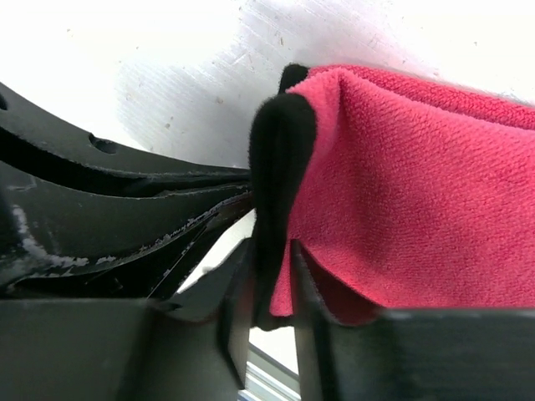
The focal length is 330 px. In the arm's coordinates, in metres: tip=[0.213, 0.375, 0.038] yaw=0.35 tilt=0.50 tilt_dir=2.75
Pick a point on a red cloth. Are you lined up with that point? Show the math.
Red cloth: at (415, 204)
Where the gripper would land: (271, 245)
Gap right in the image ≈ 0.054 m
Gap up in the image ≈ 0.035 m
Image right, in the arm's axes = (cos(yaw), sin(yaw)) = (cos(0.35), sin(0.35)) = (0.939, 0.343)
Image up, in the arm's axes = (-sin(yaw), cos(yaw)) = (-0.343, 0.939)
Move = gap right * image right + gap up * image up = 0.054 * (0.939, 0.343) + 0.035 * (-0.343, 0.939) = (0.039, 0.051) m
New position = tip + move = (0.213, 0.375) + (0.039, 0.051) = (0.252, 0.426) m
Distance to move = sqrt(0.039^2 + 0.051^2) = 0.064 m
Lined up (within 0.02 m)? 0.064 >= 0.02, so no
